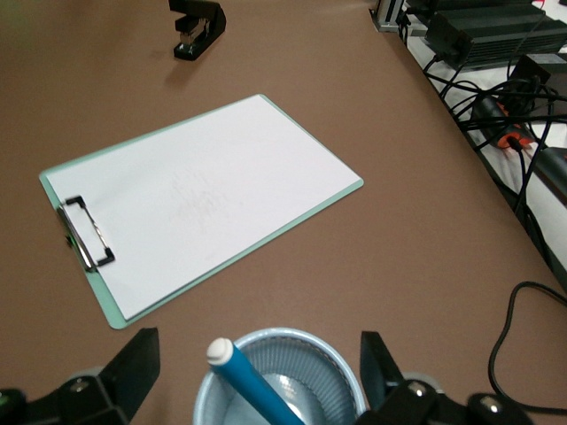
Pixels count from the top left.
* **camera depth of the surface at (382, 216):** 38.9 cm
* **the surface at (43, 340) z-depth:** 27.7 cm
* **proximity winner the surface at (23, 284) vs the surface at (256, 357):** the surface at (256, 357)
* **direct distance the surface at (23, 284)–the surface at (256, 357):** 23.7 cm
